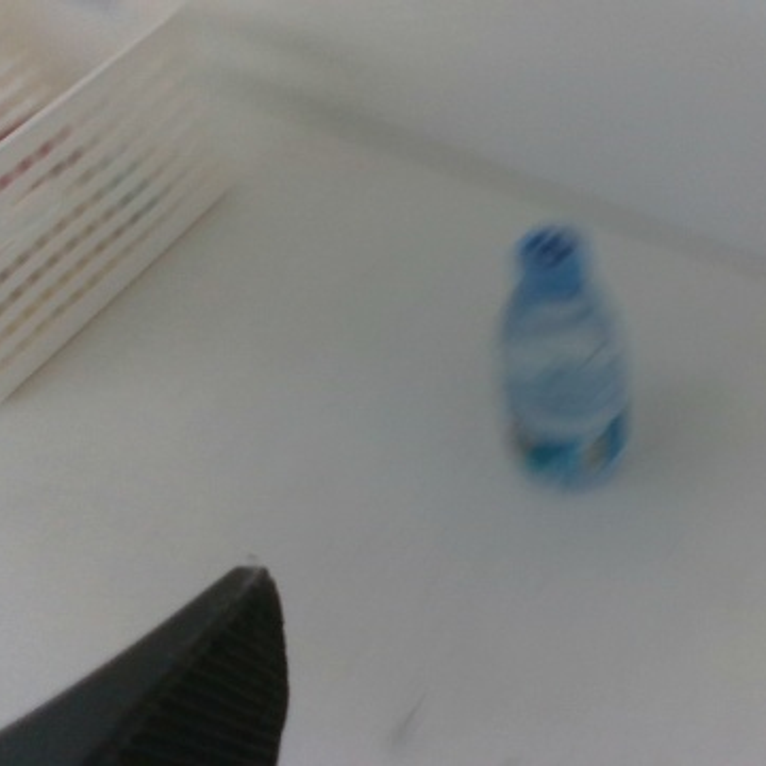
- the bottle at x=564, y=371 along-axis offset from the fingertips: 13.1 inches
